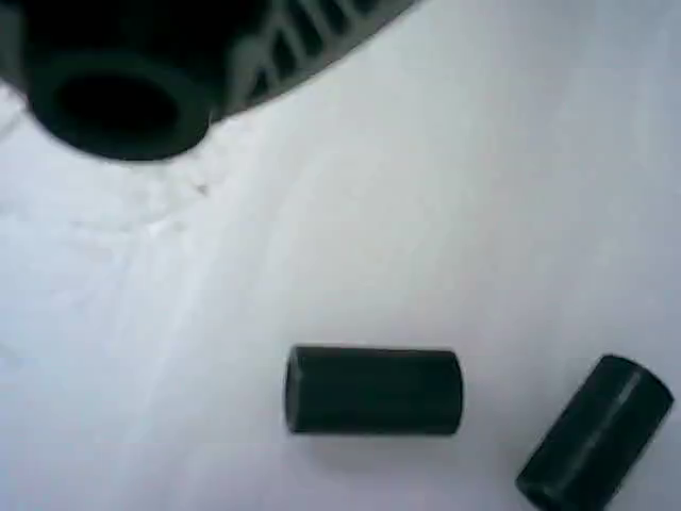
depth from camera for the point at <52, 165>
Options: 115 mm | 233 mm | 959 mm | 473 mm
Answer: 233 mm
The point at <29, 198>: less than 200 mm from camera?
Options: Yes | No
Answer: No
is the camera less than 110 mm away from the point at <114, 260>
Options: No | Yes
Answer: No
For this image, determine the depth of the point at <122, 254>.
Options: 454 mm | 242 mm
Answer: 242 mm
